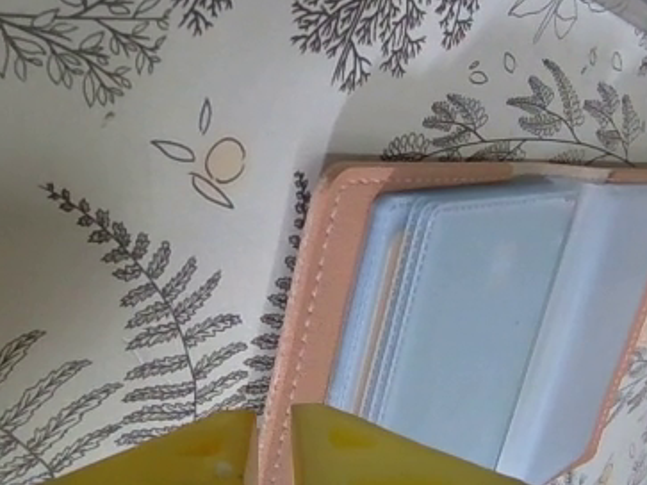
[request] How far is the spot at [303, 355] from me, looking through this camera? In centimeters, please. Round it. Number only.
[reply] 13
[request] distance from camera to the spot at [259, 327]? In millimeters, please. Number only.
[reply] 125
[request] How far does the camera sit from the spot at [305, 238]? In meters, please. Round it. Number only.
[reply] 0.12
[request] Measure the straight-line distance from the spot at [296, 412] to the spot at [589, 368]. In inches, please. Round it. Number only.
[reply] 6
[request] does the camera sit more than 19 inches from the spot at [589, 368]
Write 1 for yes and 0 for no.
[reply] 0
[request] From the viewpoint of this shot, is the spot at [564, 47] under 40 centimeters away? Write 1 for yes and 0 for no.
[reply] 1
